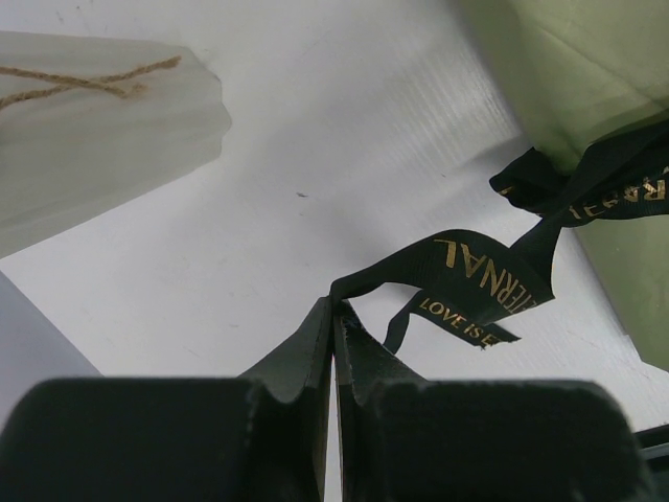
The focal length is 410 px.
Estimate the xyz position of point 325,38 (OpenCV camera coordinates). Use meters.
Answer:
(-0.006, -0.122, 0.227)

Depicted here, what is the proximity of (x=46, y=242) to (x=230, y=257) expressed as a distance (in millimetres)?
172

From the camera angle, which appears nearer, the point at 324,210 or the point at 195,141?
the point at 195,141

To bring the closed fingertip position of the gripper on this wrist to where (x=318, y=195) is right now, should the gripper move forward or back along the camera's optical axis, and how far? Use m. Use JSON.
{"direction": "forward", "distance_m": 0.117}

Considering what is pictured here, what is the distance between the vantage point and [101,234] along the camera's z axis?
0.325 meters

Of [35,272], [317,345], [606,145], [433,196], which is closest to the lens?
[317,345]

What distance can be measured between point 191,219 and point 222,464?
0.950 feet

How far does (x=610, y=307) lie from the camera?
252 mm

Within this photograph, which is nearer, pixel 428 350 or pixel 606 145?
pixel 606 145

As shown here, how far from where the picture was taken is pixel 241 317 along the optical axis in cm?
32.7

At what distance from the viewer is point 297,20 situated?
8.92 inches

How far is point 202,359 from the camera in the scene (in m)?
0.357

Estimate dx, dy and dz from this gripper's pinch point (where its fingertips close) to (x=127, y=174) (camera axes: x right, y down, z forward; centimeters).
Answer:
(-9.0, -5.3, 2.7)

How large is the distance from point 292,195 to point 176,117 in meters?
0.090

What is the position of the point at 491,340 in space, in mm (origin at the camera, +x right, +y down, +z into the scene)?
(106, 57, 280)

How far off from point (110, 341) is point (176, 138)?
25.3 cm

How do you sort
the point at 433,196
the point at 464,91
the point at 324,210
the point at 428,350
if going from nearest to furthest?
the point at 464,91, the point at 433,196, the point at 324,210, the point at 428,350

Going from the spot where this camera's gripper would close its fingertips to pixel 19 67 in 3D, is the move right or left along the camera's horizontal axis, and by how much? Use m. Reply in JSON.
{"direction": "left", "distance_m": 0.097}

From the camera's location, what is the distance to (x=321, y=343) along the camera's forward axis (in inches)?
3.80

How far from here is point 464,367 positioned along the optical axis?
0.971 feet

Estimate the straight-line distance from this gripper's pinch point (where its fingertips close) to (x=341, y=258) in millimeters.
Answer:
134

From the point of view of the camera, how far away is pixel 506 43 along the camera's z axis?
193 mm

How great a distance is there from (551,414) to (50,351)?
536 millimetres

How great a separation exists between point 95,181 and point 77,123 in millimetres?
23

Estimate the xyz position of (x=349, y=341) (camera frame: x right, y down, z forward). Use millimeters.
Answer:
(3, 20, 97)

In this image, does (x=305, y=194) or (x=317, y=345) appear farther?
(x=305, y=194)

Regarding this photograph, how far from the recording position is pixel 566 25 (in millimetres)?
154
